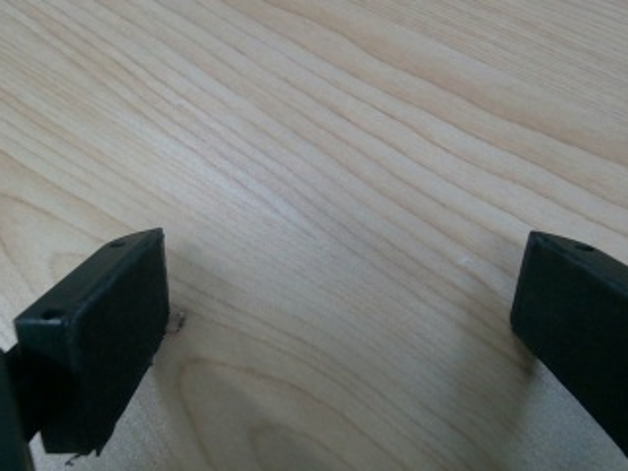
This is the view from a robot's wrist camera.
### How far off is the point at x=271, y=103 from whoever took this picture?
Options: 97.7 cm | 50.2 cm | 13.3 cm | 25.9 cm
13.3 cm

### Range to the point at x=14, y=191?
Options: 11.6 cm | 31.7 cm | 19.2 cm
11.6 cm

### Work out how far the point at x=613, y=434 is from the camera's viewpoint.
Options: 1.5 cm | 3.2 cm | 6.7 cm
6.7 cm

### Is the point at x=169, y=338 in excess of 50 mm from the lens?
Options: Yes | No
Yes

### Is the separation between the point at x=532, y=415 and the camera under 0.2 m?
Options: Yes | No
Yes

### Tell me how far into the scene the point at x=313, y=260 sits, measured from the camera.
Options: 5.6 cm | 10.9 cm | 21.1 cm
10.9 cm

